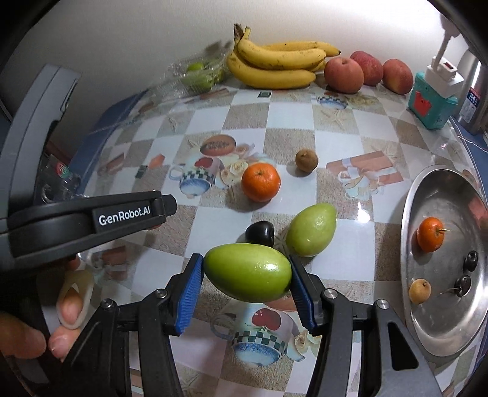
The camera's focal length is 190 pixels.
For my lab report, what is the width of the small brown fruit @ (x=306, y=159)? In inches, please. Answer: 1.0
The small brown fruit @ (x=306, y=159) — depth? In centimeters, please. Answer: 18.5
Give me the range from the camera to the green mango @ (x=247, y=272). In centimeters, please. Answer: 9.8
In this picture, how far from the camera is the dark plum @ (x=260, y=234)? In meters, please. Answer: 0.165
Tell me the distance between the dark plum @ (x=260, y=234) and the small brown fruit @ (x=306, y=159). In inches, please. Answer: 3.6
